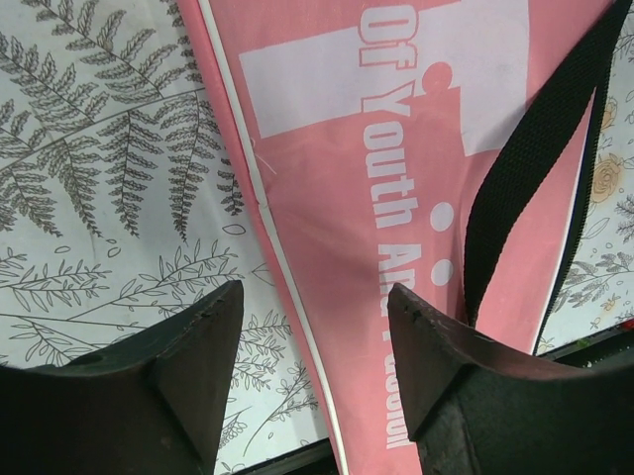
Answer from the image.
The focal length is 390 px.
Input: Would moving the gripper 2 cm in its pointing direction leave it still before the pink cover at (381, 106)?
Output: Yes
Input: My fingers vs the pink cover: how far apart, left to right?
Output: Right 2.4 cm
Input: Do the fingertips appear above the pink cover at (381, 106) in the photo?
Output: No
